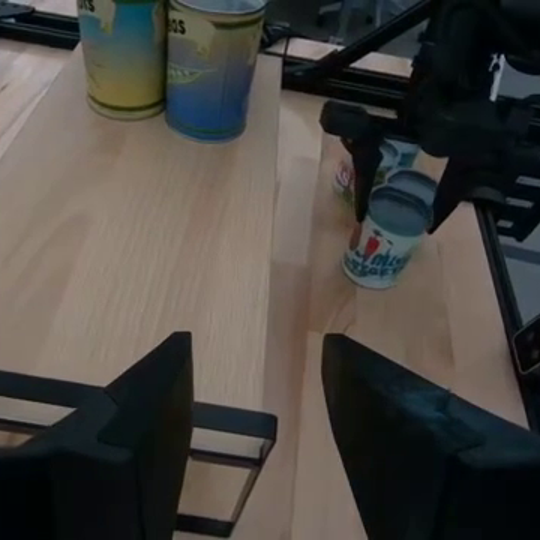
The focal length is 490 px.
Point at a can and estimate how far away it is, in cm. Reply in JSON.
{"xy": [212, 24], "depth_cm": 30.9}
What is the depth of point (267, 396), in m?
0.407
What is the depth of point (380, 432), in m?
0.078
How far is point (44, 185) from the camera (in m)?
0.330
